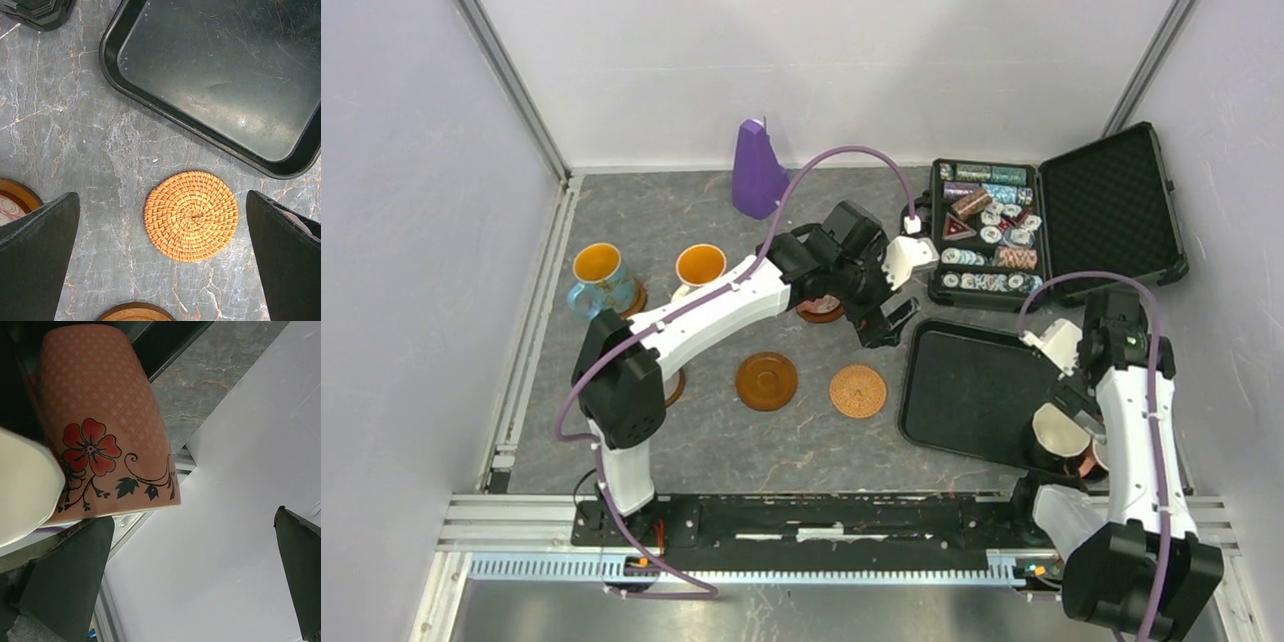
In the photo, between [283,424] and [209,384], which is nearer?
[209,384]

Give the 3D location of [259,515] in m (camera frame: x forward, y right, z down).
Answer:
(0.308, 0.110, 0.037)

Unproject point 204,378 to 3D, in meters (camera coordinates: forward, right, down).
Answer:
(0.257, 0.041, -0.092)

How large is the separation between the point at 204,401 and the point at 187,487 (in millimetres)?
143

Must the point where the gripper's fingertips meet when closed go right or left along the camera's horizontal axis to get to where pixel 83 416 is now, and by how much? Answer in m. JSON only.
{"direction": "left", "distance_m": 0.052}

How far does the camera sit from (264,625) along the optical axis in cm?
29.7

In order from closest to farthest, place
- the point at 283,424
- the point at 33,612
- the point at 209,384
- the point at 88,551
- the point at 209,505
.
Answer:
the point at 33,612
the point at 88,551
the point at 209,384
the point at 283,424
the point at 209,505

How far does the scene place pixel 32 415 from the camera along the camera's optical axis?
0.314ft

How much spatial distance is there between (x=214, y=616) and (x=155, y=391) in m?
0.272

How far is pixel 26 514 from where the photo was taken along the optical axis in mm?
125

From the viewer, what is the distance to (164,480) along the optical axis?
146 millimetres

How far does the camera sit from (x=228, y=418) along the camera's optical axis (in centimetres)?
34.5

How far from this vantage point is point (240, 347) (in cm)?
24.2

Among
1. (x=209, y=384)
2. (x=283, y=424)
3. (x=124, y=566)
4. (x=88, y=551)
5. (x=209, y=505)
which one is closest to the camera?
(x=88, y=551)

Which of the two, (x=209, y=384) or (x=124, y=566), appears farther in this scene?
(x=124, y=566)

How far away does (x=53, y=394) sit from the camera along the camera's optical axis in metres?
0.143

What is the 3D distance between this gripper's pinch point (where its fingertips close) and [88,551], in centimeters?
5.6

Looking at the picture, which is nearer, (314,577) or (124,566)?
(314,577)

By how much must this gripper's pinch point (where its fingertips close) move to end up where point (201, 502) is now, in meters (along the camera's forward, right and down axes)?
(0.225, 0.037, 0.010)

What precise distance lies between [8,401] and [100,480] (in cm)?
5.2

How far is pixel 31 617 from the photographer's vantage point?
0.264 feet

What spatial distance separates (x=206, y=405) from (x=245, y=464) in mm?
85

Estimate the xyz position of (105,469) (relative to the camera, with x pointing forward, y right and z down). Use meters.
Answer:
(0.136, -0.024, -0.005)

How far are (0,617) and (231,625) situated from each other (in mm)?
318

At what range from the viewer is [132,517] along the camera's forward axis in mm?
416

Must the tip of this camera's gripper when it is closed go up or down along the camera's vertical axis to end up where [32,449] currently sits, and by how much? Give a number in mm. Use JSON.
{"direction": "up", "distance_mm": 27}

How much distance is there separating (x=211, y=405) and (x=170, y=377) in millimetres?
66
